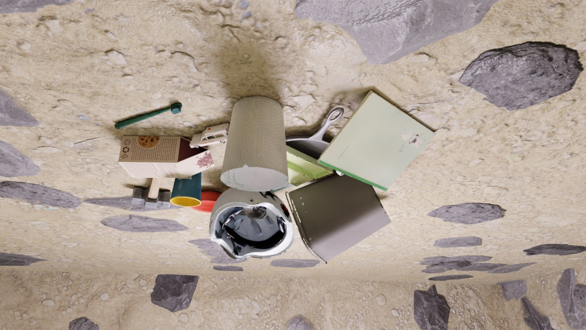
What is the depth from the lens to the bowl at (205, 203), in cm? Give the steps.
Edges: (212, 190), (200, 211)
True size parallel to the image plane: about 7.8 cm
Size in the image = sqrt((212 - 200)^2 + (211 - 190)^2) = 24 px
Focal length: about 420 px
Distance from the camera = focal length * true size / size in the image = 420 * 7.8 / 24 = 136.5 cm
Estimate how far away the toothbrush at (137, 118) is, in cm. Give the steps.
Edges: (115, 128), (182, 106)
True size parallel to the image plane: about 15.0 cm
Size in the image = sqrt((182 - 115)^2 + (128 - 106)^2) = 71 px
Distance from the camera = focal length * true size / size in the image = 420 * 15.0 / 71 = 88.7 cm
